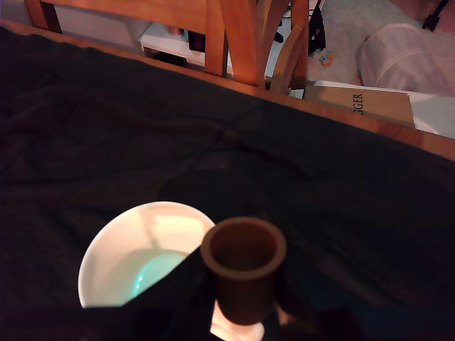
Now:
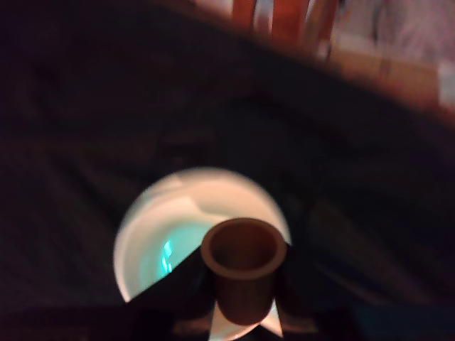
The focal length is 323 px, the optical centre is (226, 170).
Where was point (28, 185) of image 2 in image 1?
[31, 246]
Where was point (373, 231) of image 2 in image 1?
[334, 259]
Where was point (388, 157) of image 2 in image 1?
[343, 192]
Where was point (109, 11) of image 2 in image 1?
[101, 98]
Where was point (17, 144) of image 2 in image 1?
[23, 212]
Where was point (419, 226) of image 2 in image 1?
[377, 251]
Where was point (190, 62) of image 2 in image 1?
[168, 130]
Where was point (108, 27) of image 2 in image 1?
[100, 111]
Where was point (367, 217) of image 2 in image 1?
[327, 247]
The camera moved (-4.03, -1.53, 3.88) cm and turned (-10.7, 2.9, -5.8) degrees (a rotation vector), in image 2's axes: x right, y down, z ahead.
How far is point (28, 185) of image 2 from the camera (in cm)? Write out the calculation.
In image 1: (31, 246)
Lens distortion: small
With the camera's turn undone = (31, 246) rotated by (10.7, -2.9, 5.8) degrees = (9, 165)
Disparity in y = 165 - 185 = -20 px
Pixels from centre = 165 - 170 = -5 px
Depth = (focal length * move down - pixels from centre * move ahead) / disparity = (323 * (-1.53) - (-5) * 3.88) / (-20) = (-494.19 - (-19.4)) / (-20) = -474.79 / (-20) = 23.7 cm
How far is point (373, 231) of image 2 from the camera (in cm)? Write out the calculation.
In image 1: (334, 259)
Lens distortion: small
With the camera's turn undone = (334, 259) rotated by (10.7, -2.9, 5.8) degrees = (307, 205)
Disparity in x = 307 - 373 = -66 px
Pixels from centre = 307 - 226 = 81 px
Depth = (focal length * move right - pixels from centre * move ahead) / disparity = (323 * (-4.03) - 81 * 3.88) / (-66) = (-1301.69 - 314.28) / (-66) = -1615.97 / (-66) = 24.5 cm
